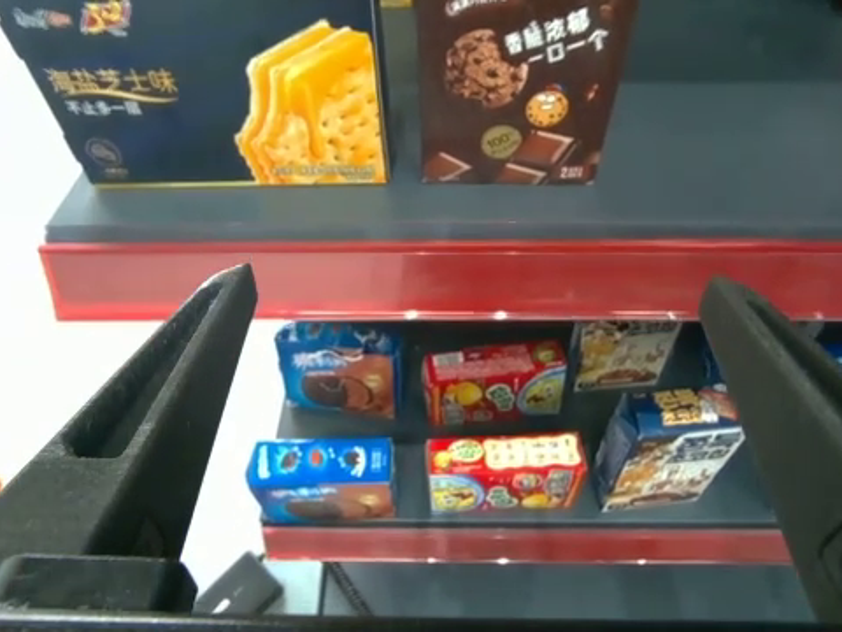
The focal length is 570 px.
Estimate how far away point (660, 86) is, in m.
0.36
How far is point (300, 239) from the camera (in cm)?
29.1
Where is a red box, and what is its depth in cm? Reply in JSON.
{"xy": [495, 383], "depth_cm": 63.0}
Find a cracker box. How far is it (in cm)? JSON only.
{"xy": [492, 473], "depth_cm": 55.8}
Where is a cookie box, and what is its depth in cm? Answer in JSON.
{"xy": [320, 480], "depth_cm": 55.0}
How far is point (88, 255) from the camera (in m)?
0.29
